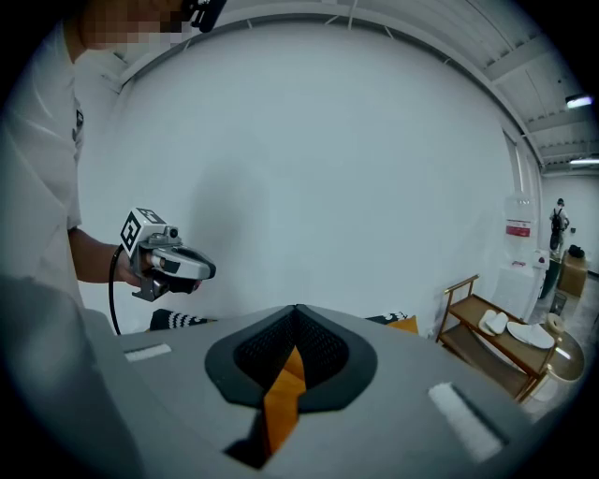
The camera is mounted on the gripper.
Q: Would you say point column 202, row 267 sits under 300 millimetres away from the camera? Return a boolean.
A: true
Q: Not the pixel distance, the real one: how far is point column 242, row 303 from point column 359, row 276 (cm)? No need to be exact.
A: ~57 centimetres
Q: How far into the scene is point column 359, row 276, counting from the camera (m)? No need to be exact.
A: ~0.60 metres
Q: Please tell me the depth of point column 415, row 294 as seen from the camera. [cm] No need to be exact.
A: ~61 centimetres
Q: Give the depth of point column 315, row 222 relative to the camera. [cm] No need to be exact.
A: ~58 centimetres
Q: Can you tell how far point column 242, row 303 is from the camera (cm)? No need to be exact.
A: ~63 centimetres
